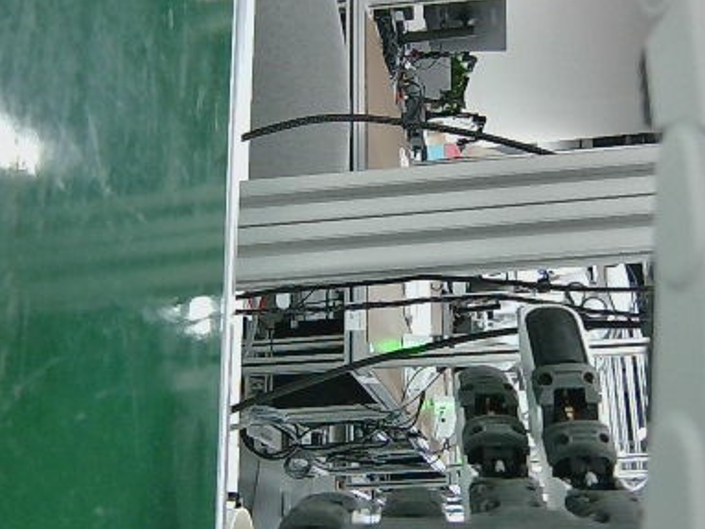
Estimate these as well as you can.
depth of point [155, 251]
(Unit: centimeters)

27.0cm

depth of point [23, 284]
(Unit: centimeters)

18.9cm

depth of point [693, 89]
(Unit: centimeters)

8.4cm

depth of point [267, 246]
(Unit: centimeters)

51.4cm

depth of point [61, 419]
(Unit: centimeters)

20.4cm

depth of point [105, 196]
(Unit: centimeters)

23.7cm

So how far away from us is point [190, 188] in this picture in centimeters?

30.9cm

